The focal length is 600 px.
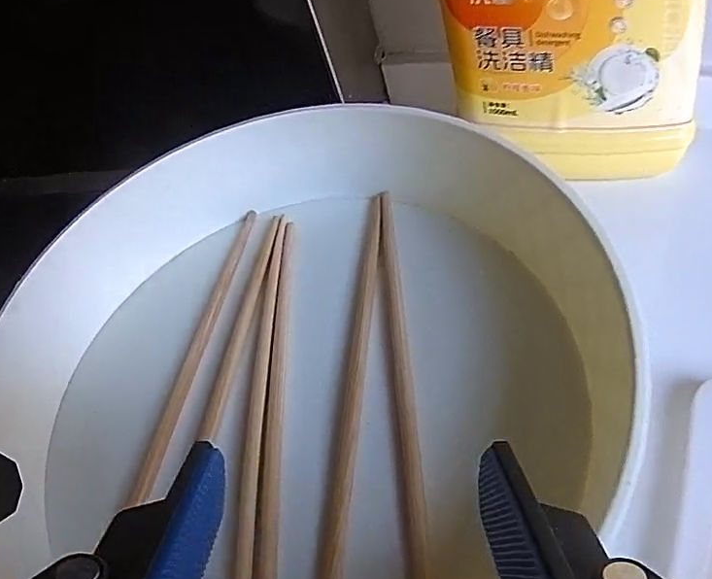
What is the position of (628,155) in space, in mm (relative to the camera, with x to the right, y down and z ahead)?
(152, -76, 305)

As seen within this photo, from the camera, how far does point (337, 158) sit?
0.314 metres

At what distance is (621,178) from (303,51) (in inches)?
7.80

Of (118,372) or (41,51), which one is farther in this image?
(41,51)

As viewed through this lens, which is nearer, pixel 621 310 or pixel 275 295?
pixel 621 310

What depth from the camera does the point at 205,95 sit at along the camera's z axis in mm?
366

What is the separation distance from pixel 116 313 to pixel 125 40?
6.91 inches

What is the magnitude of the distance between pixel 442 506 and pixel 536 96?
20.5 cm

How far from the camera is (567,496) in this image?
0.206m

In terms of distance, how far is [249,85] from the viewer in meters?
0.350

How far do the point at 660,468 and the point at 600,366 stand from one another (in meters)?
0.058

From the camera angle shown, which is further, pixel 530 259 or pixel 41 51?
pixel 41 51

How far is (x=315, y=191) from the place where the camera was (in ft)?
1.087

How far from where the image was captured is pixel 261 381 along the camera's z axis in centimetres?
26.6

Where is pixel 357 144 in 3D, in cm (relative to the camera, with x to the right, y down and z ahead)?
(0.1, -7.5, 30.4)

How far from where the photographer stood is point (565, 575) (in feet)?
0.241

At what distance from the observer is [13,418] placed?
261 mm
